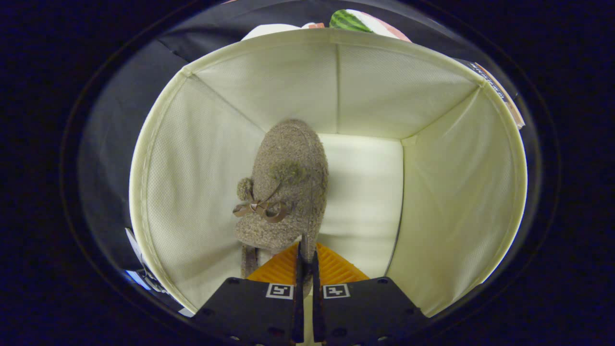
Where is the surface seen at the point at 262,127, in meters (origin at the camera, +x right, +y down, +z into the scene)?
(-0.059, -0.066, 0.168)

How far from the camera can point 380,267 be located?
14.9 centimetres

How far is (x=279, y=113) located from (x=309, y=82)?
5.7 cm

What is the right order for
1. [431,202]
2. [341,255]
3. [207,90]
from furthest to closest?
[341,255] > [431,202] > [207,90]

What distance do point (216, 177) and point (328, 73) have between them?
0.410 ft

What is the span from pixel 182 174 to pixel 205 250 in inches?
3.00

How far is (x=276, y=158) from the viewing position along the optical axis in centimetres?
14.3

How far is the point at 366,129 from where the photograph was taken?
155 mm

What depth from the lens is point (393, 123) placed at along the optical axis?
12.7 cm

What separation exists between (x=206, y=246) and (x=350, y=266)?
0.118 m

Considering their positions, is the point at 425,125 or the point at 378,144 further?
the point at 378,144

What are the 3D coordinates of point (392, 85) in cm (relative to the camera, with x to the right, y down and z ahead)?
(5.3, -6.8, 7.4)

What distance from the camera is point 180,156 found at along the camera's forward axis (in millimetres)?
75

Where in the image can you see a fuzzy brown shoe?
[286,185]

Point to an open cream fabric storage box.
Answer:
[447, 192]

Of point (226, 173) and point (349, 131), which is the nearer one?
point (226, 173)

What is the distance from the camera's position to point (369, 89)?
85 millimetres

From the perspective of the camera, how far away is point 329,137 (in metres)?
0.191

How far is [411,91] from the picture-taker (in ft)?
0.240

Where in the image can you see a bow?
(262, 209)
